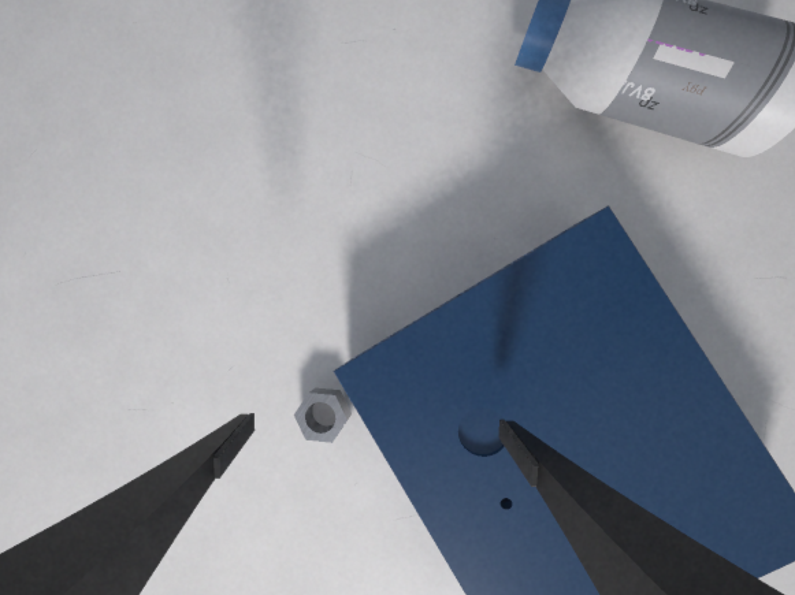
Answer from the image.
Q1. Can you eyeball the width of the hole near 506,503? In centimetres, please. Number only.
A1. 0.5

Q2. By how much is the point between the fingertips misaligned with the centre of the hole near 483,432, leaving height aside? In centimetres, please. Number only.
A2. 4.6

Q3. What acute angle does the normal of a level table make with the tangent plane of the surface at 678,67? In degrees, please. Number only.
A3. 57

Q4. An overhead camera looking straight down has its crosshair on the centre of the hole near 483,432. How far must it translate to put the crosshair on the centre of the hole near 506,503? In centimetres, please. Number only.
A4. 3.3

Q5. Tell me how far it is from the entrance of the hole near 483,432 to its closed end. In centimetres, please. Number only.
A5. 0.3

